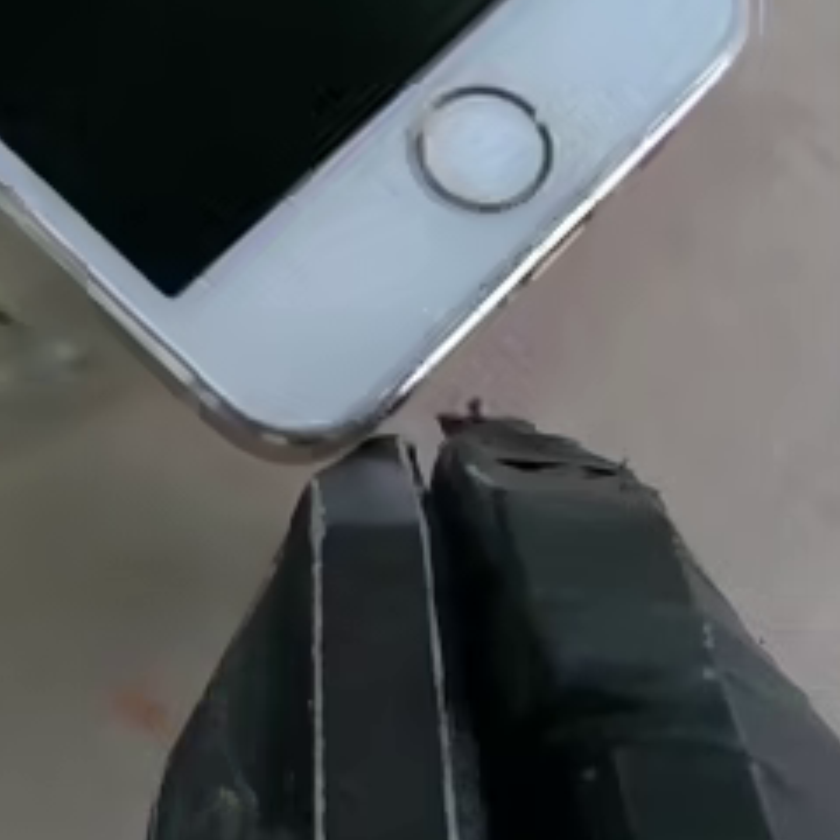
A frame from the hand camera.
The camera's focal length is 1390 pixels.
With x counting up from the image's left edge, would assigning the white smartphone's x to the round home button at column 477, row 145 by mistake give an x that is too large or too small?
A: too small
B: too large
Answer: A
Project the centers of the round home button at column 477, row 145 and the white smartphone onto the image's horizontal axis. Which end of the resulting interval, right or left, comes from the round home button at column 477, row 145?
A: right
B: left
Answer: A
